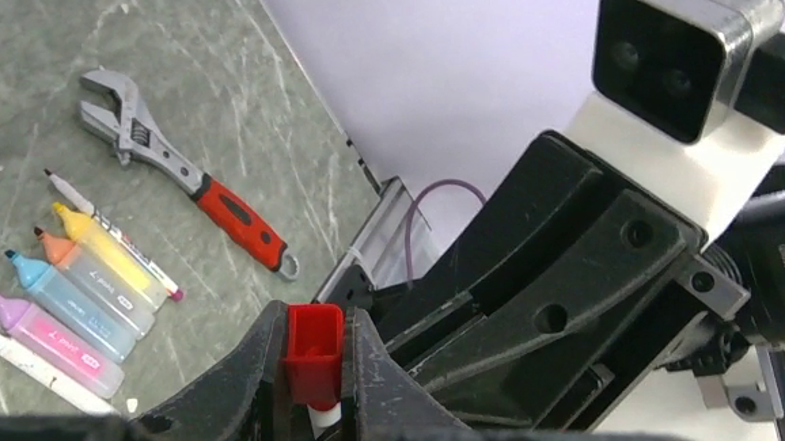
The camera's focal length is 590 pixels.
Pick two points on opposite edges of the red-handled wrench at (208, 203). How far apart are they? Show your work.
True size: about 24.4 cm
Edges: (81, 77), (284, 279)
Size in pixels = sqrt((284 - 81)^2 + (279 - 77)^2) = 286 px
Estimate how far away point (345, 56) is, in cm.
73.0
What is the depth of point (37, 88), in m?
0.42
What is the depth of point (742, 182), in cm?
16.7
